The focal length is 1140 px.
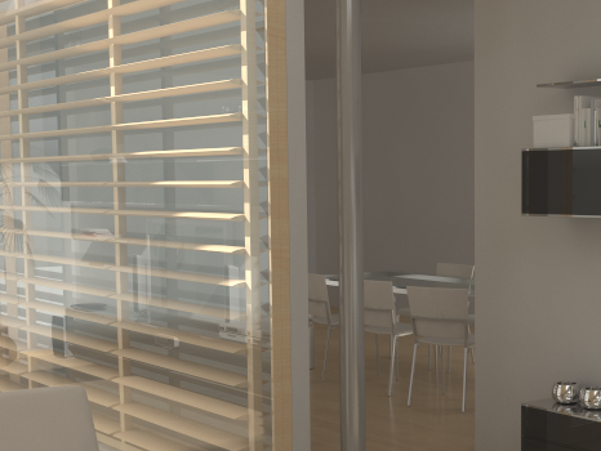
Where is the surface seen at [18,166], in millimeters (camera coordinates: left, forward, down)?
(1094, 4585, -226)

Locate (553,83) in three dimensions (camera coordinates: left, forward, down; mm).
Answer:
(-1167, 5226, -657)

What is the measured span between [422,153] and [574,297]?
6.88 m

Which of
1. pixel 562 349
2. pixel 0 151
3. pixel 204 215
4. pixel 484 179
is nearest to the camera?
pixel 0 151

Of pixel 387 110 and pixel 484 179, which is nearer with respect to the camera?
pixel 484 179

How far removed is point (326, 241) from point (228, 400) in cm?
865

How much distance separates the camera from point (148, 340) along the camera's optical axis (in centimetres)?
491

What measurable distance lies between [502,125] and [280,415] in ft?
6.10

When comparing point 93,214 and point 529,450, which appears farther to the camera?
point 529,450

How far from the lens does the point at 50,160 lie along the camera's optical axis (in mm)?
4656

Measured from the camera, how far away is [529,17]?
18.4ft

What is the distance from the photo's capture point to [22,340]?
4608mm

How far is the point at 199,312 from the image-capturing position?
504cm

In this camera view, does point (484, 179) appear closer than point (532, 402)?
No

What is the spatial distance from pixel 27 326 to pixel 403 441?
2.72m

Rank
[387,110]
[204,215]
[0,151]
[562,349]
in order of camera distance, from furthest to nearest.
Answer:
1. [387,110]
2. [562,349]
3. [204,215]
4. [0,151]

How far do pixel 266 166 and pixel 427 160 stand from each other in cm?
711

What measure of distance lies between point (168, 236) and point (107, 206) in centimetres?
30

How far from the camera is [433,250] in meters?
12.1

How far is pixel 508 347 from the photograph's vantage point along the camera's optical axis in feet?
19.1

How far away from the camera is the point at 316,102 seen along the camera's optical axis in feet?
45.3

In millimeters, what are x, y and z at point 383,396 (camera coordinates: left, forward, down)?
(-584, 7967, 1200)

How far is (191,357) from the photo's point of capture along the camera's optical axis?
5027 millimetres
